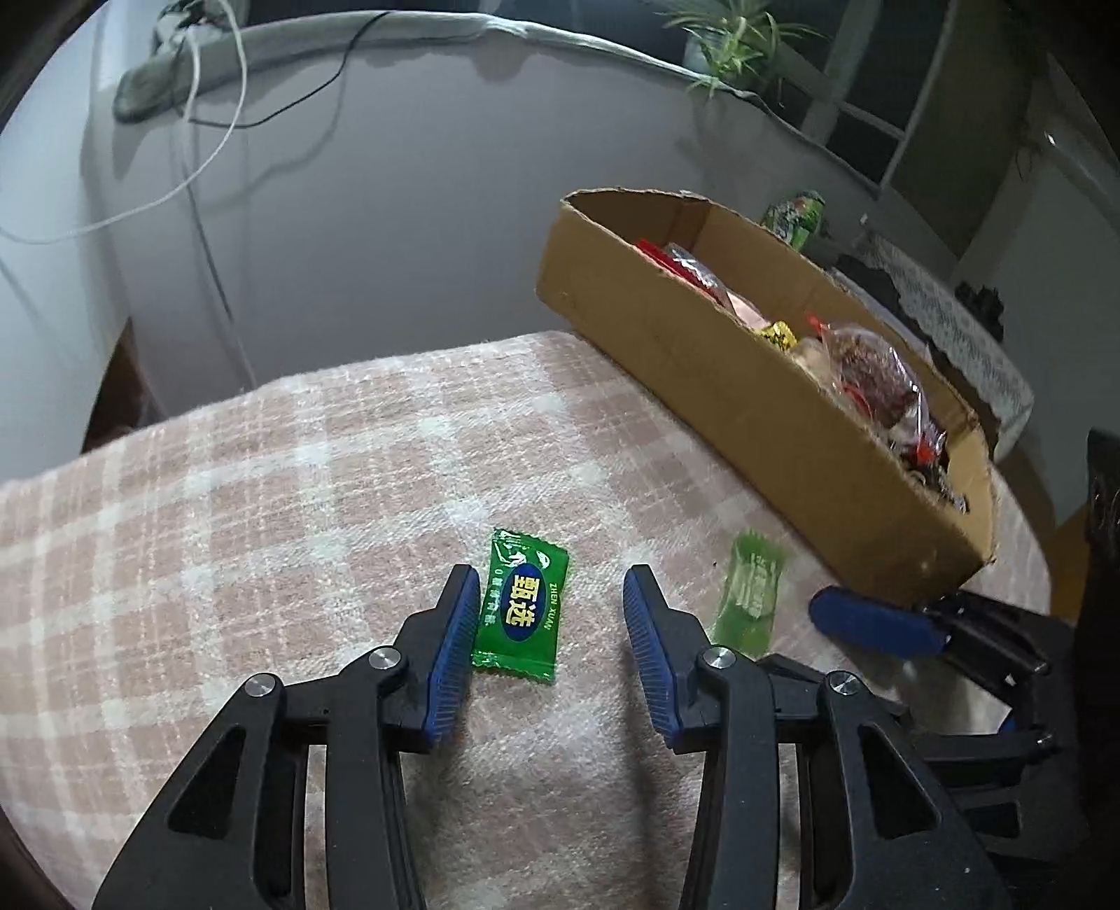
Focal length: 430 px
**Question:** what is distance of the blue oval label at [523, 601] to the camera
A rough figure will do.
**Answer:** 0.12 meters.

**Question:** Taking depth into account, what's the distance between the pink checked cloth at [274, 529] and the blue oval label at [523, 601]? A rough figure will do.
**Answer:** 0.08 meters.

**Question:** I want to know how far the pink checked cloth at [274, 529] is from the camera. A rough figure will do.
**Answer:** 0.12 meters.

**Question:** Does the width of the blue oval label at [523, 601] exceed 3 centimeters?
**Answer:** No.

